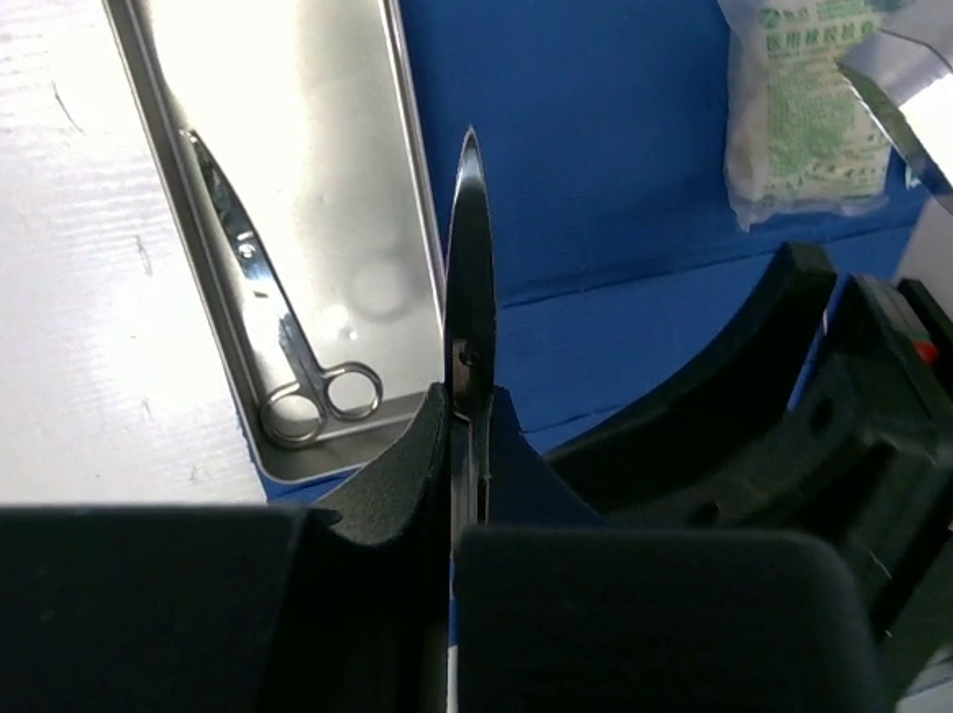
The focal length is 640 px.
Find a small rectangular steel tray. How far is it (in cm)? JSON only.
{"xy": [259, 33], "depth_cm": 22.9}
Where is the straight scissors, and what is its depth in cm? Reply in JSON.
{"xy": [310, 386], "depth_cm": 28.1}
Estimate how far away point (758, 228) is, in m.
0.308
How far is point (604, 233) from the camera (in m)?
0.290
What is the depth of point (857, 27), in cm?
25.6
